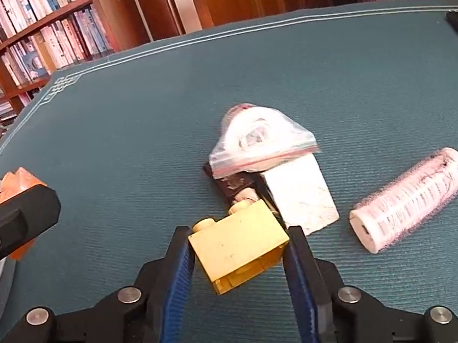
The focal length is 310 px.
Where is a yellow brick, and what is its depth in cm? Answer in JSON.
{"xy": [236, 248], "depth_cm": 10.7}
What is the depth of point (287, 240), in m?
0.11
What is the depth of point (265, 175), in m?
0.17
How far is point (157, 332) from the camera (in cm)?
6.7
